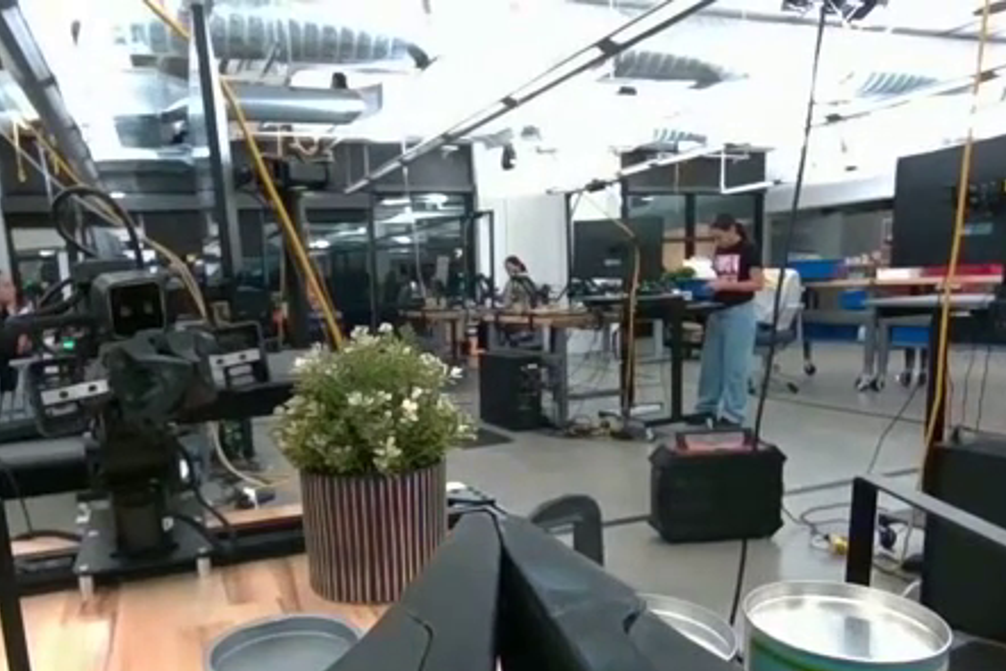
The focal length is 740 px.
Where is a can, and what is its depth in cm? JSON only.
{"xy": [838, 635], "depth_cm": 27.2}
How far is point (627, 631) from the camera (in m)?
0.069
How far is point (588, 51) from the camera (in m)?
4.270
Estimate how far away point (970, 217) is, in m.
2.336
